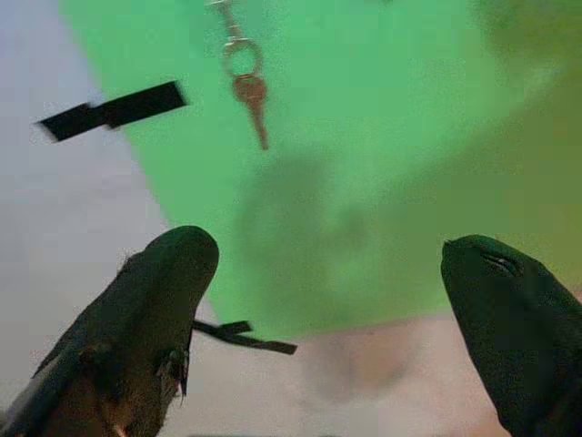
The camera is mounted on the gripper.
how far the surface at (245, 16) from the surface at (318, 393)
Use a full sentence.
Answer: The surface at (245, 16) and the surface at (318, 393) sit about 38.2 centimeters from each other.
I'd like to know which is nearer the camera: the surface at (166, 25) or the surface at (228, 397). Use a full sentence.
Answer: From the camera's viewpoint, the closer of the surface at (166, 25) and the surface at (228, 397) is the surface at (166, 25).
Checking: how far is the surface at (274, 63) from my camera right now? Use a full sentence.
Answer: In camera coordinates, the surface at (274, 63) has a depth of 22.2 centimeters.
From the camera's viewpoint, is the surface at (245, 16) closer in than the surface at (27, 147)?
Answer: Yes.
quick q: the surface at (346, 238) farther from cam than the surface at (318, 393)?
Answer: No.
